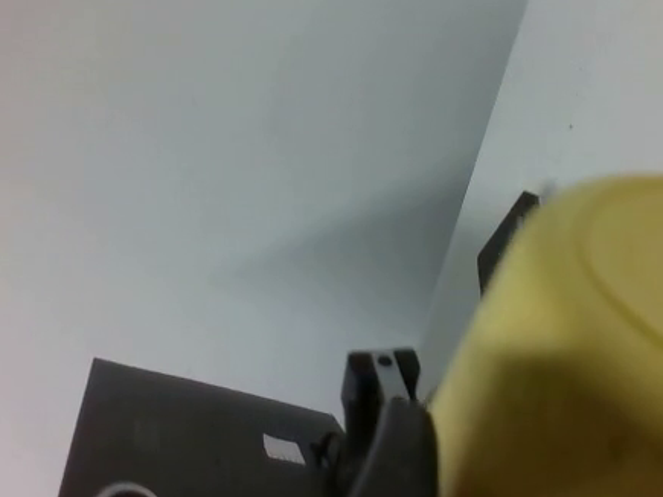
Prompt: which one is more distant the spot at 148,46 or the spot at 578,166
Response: Of the two, the spot at 148,46 and the spot at 578,166, the farther is the spot at 148,46.

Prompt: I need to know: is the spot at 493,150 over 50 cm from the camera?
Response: Yes

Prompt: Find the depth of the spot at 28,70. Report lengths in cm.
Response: Seen from the camera, the spot at 28,70 lies at a depth of 114.2 cm.

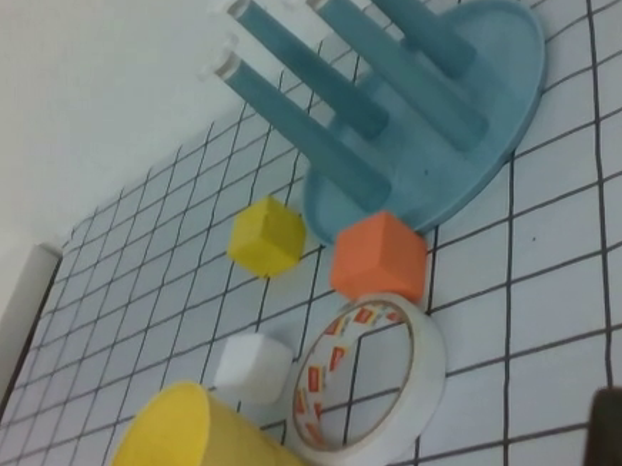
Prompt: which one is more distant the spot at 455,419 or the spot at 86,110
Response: Of the two, the spot at 455,419 and the spot at 86,110, the farther is the spot at 86,110.

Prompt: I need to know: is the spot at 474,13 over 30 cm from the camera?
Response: Yes

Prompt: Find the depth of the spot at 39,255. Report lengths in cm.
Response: Seen from the camera, the spot at 39,255 lies at a depth of 81.7 cm.

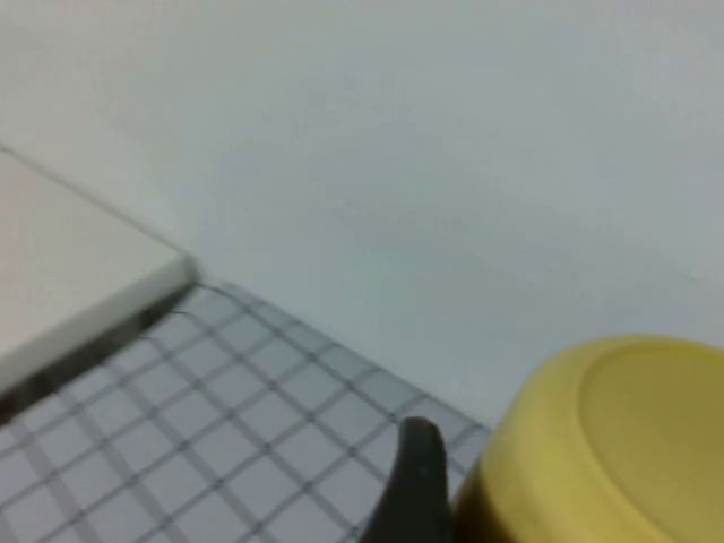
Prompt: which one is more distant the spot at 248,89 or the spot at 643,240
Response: Of the two, the spot at 248,89 and the spot at 643,240, the farther is the spot at 248,89.

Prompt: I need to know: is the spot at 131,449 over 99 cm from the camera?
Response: No

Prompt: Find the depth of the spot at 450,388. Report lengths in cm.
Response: Seen from the camera, the spot at 450,388 lies at a depth of 47.4 cm.

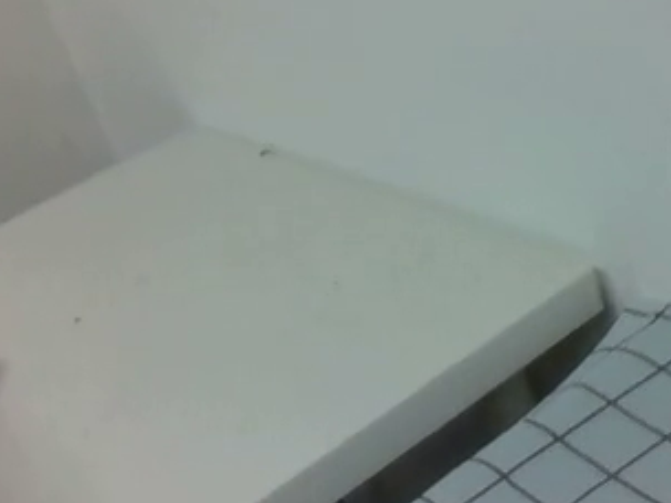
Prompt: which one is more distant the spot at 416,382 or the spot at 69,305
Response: Of the two, the spot at 416,382 and the spot at 69,305, the farther is the spot at 69,305.

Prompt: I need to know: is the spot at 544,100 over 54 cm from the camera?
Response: Yes

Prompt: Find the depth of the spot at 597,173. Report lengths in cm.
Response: Seen from the camera, the spot at 597,173 lies at a depth of 76.3 cm.

